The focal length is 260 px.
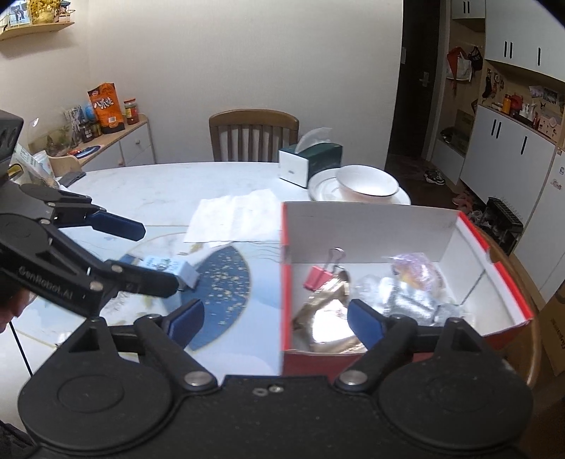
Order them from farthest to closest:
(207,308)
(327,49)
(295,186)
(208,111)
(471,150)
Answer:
(471,150) > (208,111) > (327,49) > (295,186) > (207,308)

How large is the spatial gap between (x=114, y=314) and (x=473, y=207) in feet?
8.66

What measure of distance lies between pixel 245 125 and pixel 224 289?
3.565 feet

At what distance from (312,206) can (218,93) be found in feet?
3.62

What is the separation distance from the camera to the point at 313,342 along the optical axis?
0.27 meters

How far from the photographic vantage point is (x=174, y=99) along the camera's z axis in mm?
1142

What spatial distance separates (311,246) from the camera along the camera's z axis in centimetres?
38.2

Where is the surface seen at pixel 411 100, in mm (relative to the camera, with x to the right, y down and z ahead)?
(1525, -1609, 2393)

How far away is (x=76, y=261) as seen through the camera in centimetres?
11.9

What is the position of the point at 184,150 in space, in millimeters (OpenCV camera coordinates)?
(-513, -503, 1325)

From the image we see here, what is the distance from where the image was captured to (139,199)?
564 mm

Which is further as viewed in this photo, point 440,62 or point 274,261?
point 440,62

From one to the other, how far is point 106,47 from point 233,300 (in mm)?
1528

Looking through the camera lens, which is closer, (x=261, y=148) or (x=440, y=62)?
(x=261, y=148)

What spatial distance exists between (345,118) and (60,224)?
131.8cm

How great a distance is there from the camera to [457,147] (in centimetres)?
211.2

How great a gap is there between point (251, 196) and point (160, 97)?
1030 mm

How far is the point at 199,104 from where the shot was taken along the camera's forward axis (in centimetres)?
116.6

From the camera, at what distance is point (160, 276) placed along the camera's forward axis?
16.9cm

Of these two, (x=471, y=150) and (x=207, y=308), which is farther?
(x=471, y=150)

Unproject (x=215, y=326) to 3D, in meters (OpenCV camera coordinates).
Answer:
(-0.078, 0.108, 0.315)

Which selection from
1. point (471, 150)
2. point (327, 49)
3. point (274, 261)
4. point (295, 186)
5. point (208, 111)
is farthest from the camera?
point (471, 150)

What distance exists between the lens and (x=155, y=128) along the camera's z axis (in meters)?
1.24
